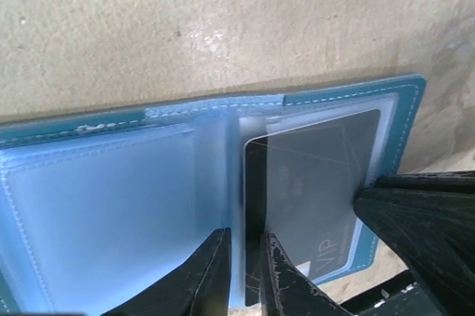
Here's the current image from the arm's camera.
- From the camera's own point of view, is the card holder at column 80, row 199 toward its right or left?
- Left
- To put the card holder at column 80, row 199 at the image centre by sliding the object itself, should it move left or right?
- Right
